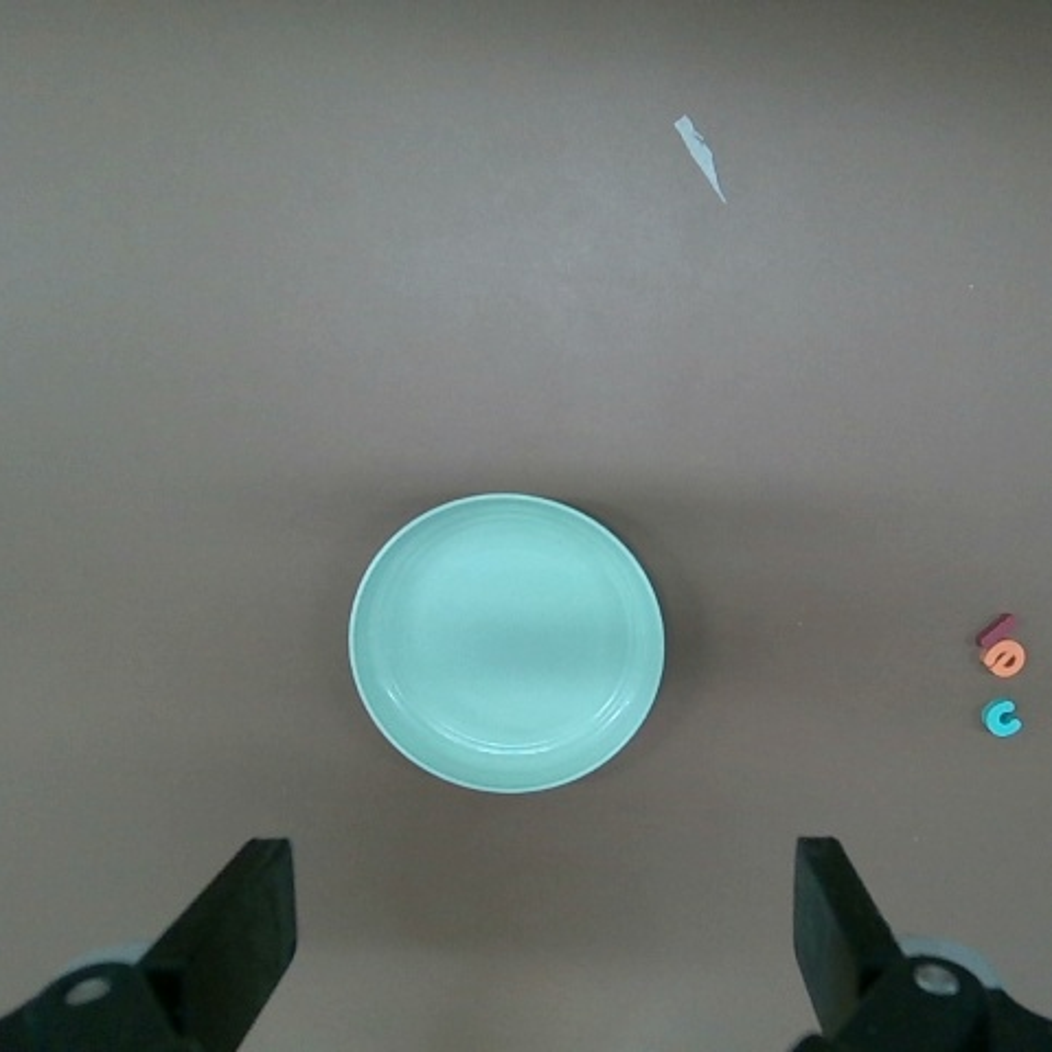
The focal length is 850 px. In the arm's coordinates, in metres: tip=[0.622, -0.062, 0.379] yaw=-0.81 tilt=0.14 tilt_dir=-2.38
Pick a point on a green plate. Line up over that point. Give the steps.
Green plate: pixel (502, 614)
Where the gripper would land: (583, 494)
Gap right in the image ≈ -0.054 m
Gap up in the image ≈ -0.076 m
Image right, in the arm's axes = (cos(yaw), sin(yaw)) = (cos(-0.81), sin(-0.81)) = (0.689, -0.724)
Image up, in the arm's axes = (-sin(yaw), cos(yaw)) = (0.724, 0.689)
Move = gap right × image right + gap up × image up = -0.054 × (0.689, -0.724) + (-0.076) × (0.724, 0.689) = (-0.092, -0.013) m
New position = tip + move = (0.622, -0.062) + (-0.092, -0.013) = (0.530, -0.075) m
Distance to move = √((-0.092)² + (-0.013)²) = 0.093 m
Lined up before the move (within 0.02 m)? 0.093 ≥ 0.02, so no
